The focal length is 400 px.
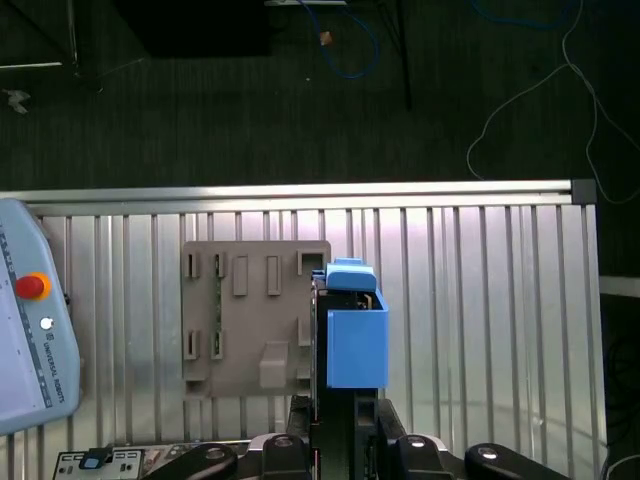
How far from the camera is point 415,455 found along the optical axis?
10.2cm

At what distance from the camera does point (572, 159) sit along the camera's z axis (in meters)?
1.453

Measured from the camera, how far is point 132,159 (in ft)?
4.478

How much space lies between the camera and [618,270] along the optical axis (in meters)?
1.445

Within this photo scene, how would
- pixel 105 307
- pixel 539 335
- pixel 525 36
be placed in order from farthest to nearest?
1. pixel 525 36
2. pixel 539 335
3. pixel 105 307

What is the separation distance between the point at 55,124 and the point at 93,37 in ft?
1.095

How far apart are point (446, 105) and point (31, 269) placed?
1.357m

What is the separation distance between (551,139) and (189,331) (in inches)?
57.99

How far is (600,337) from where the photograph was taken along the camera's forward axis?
588mm

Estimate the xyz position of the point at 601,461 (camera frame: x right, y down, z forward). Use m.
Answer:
(0.421, 0.324, 0.586)

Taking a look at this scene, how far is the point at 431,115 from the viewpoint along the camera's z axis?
1.426 metres

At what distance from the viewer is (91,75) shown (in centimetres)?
136.8

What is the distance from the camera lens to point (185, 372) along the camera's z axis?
54.4 centimetres

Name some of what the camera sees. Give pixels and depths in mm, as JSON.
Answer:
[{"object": "grey fixture", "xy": [245, 331], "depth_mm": 553}, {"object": "slatted table", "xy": [480, 301], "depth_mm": 580}]

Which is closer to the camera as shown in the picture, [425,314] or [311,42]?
[425,314]

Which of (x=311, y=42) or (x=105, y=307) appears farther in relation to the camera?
(x=311, y=42)

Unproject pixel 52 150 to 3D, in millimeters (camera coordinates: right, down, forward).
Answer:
(-927, -327, 1353)

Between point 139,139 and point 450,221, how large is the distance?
118.7 centimetres
